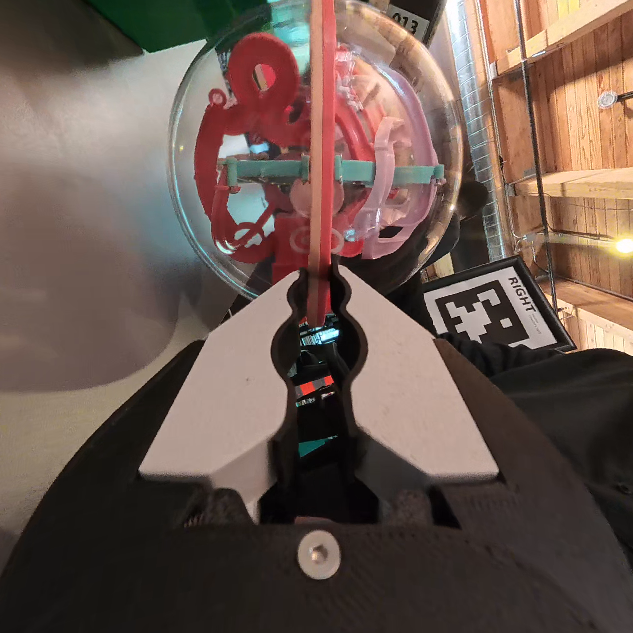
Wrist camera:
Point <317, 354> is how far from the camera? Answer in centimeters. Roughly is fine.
74
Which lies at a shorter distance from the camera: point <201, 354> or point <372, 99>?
point <201, 354>
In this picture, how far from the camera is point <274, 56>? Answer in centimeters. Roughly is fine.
12
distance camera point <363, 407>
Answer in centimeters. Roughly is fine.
8
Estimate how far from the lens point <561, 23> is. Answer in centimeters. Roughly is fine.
266
